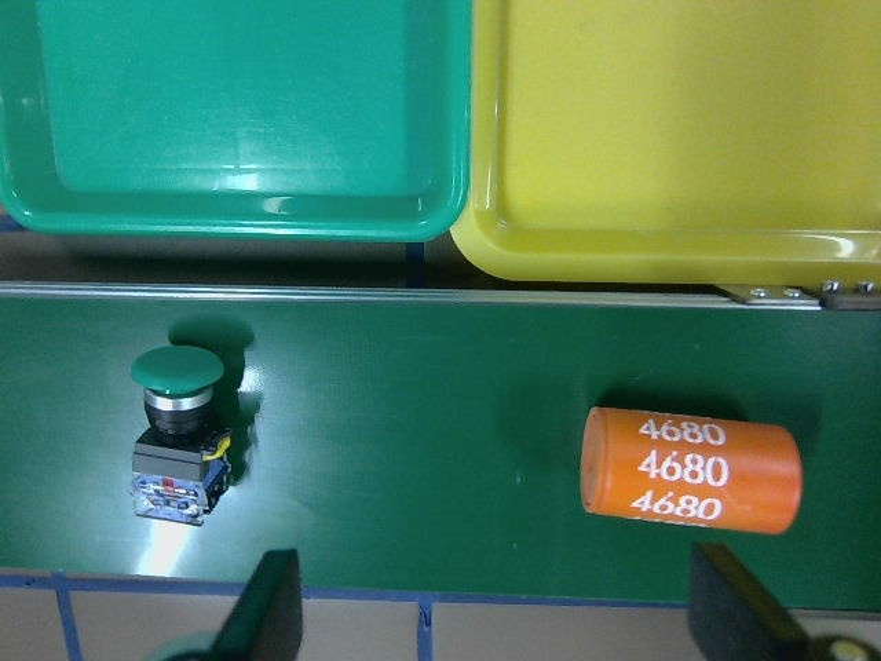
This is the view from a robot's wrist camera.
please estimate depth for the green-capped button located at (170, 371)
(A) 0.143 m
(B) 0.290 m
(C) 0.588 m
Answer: B
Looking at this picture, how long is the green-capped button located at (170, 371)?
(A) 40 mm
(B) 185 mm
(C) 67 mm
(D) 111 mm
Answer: A
